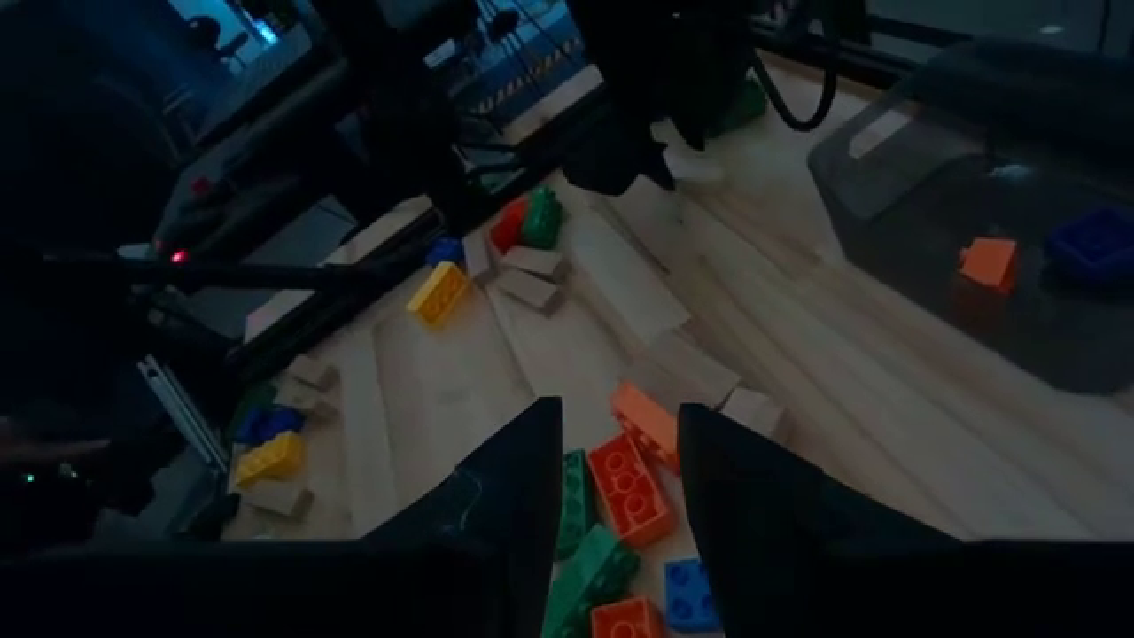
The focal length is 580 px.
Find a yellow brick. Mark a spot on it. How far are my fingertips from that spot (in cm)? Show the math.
Where the fingertips would meet: at (628, 420), depth ≈ 10.9 cm
Yellow brick: at (434, 300), depth ≈ 58.0 cm
Forward = object depth − fingertip depth = 58.0 − 10.9 = 47.1 cm
Right of the fingertips ≈ -15.0 cm
Down from the fingertips ≈ -4.1 cm
Straight-line distance = √(forward² + right² + down²) = √(47.1² + (-15.0)² + (-4.1)²) = 49.6 cm
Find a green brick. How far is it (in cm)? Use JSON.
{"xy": [592, 583], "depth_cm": 31.3}
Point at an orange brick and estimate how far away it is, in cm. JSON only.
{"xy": [644, 417], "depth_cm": 36.3}
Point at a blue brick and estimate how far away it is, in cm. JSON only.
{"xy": [691, 610], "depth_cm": 29.0}
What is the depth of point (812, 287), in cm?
40.1
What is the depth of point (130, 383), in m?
0.645
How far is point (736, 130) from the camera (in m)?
0.552
